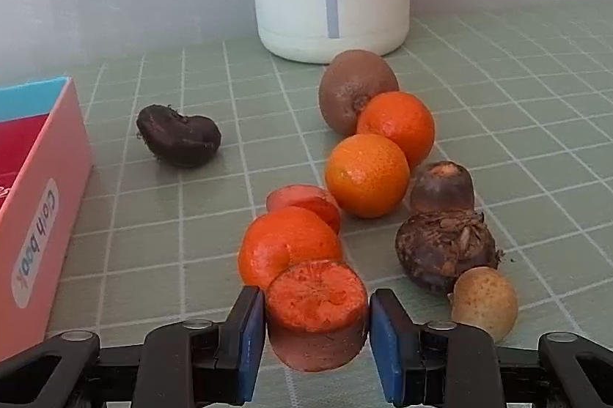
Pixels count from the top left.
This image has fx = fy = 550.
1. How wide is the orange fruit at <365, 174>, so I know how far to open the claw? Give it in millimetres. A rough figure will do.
Approx. 37mm
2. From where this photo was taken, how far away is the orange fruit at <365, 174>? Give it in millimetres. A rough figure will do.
Approx. 237mm
